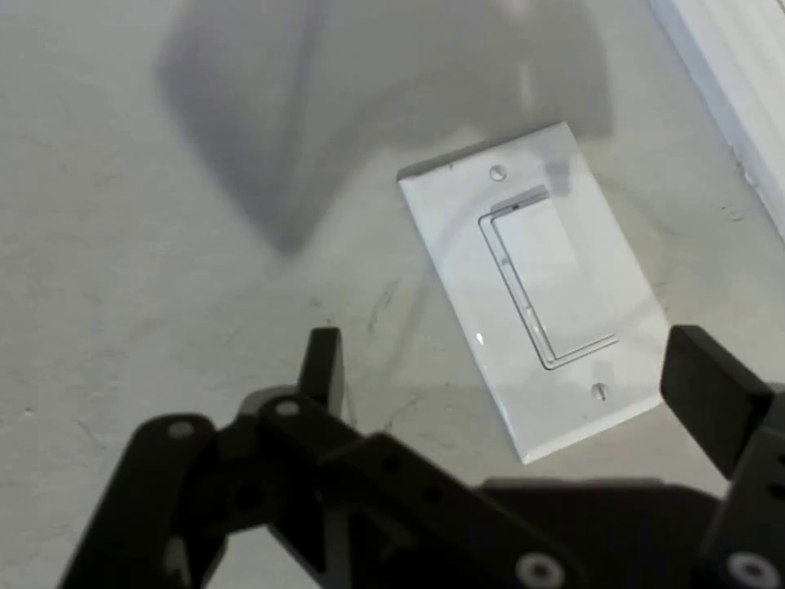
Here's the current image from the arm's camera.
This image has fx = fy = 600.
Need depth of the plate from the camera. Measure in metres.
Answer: About 0.23 m from the camera.
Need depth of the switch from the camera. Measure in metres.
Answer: About 0.23 m from the camera.
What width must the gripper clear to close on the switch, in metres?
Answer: Somewhere near 0.08 m.
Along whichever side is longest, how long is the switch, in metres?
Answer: I'd put the switch at 0.12 m.
